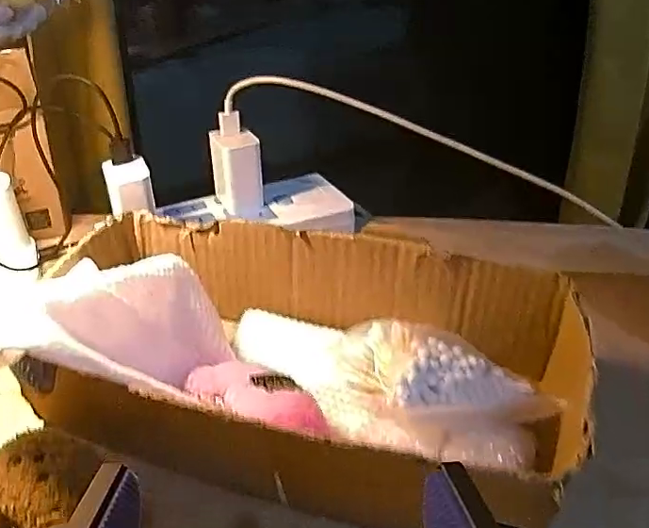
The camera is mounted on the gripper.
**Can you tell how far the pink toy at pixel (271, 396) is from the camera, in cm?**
24.8

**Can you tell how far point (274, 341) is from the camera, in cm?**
30.0

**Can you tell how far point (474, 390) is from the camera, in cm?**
22.6

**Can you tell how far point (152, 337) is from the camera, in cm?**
25.8

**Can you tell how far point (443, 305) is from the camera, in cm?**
29.8

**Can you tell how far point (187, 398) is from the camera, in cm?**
20.7

